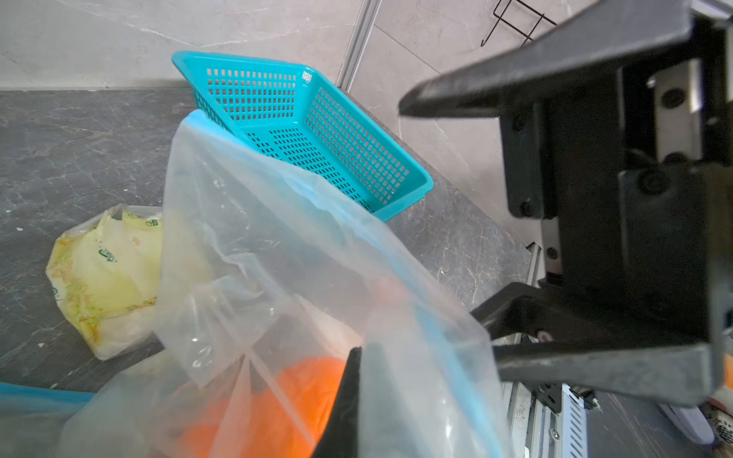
The z-distance from the camera to the teal basket at column 317, row 130 is 554 millimeters.
For the point at column 69, row 437 versus the point at column 62, row 126, closer to the camera is the point at column 69, row 437.
Measured from the camera, the point at column 432, row 212 is 578 millimeters away.
The actual distance between the point at column 432, row 212 and the teal basket at column 317, row 130 is close to 305 millimeters.
In the comparison between the point at column 120, row 77 and the point at column 418, row 62, the closer to the camera is the point at column 120, row 77.
Measured point to point, the point at column 418, row 62 and the point at column 62, row 126 are 738 millimeters apart.
